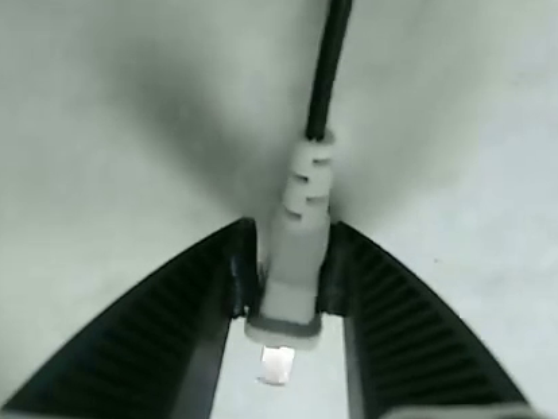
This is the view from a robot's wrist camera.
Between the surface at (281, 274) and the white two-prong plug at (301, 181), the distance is 1.9 cm.
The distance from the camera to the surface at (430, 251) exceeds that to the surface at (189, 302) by 2.2 cm.
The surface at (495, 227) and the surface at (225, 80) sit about 6.0 cm from each other.
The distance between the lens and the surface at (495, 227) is 12.1 cm.
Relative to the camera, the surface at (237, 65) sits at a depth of 10.6 cm.
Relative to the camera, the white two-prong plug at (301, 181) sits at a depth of 11.5 cm.
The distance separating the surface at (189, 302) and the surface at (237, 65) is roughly 4.2 cm.
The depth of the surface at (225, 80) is 10.8 cm.
